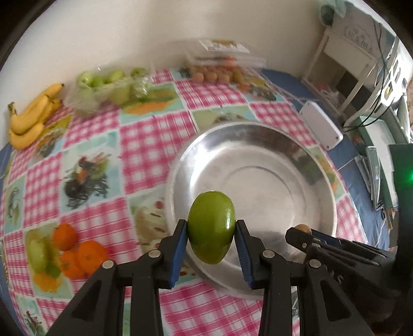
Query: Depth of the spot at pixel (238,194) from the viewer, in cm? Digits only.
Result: 20.0
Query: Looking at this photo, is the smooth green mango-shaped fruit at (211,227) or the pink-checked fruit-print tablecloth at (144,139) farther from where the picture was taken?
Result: pink-checked fruit-print tablecloth
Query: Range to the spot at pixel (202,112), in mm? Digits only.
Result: 253
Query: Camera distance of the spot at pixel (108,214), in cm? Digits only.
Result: 16.5
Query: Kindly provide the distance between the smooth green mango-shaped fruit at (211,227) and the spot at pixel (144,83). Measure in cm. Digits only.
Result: 26.0
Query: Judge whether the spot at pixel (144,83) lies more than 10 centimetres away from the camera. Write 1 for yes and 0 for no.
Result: 1
